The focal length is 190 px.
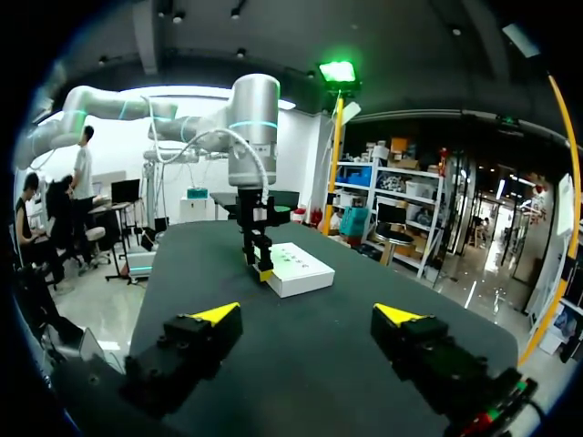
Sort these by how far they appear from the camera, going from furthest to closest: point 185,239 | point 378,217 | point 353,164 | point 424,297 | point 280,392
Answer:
point 353,164
point 378,217
point 185,239
point 424,297
point 280,392

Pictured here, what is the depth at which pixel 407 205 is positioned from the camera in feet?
7.968

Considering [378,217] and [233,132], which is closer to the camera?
[233,132]

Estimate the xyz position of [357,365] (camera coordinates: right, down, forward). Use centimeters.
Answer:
(7.8, 19.4, 22.6)

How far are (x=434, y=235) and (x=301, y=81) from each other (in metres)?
3.673

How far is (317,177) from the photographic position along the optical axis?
386.6cm

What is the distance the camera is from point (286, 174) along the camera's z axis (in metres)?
3.770

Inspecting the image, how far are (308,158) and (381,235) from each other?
2858 millimetres

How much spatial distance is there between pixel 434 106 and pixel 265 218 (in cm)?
345.5

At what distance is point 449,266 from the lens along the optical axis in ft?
9.071

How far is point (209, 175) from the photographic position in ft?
9.453

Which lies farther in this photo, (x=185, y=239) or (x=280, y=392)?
(x=185, y=239)

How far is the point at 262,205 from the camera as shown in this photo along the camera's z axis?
361 millimetres

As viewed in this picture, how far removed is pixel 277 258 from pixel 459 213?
3527 mm

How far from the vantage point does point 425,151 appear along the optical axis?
2.081 meters

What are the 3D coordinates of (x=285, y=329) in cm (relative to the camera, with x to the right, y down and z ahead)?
(-3.3, 16.1, 29.4)

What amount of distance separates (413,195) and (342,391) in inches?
107.59

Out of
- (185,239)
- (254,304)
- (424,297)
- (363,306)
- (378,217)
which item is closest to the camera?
(254,304)

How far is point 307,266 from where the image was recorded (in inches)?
17.51

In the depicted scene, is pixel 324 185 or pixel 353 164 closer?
pixel 353 164

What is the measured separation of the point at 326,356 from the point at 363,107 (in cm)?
396.6

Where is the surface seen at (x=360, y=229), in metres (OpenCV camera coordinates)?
(0.923, -0.065, 3.096)

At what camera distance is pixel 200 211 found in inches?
107.81
